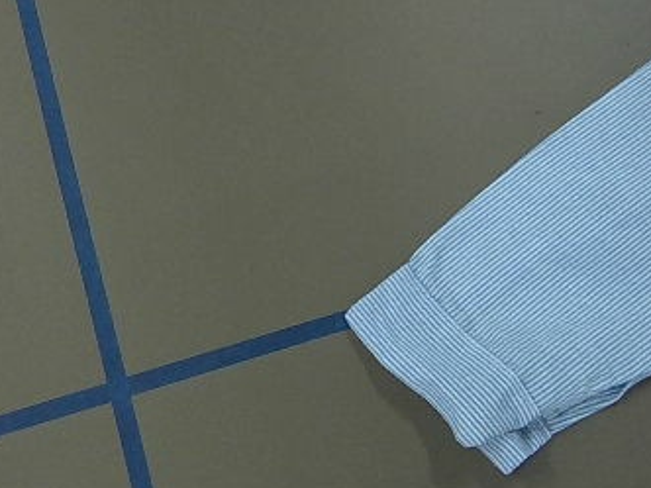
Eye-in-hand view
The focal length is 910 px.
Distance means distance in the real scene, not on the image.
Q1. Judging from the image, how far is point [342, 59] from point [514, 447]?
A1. 22.8 cm

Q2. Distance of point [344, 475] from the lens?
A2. 46.2 cm

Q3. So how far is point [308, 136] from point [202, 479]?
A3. 18.7 cm

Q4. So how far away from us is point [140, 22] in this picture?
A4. 51.4 cm

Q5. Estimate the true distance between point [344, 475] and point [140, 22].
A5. 27.1 cm

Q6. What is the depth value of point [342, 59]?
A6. 50.9 cm

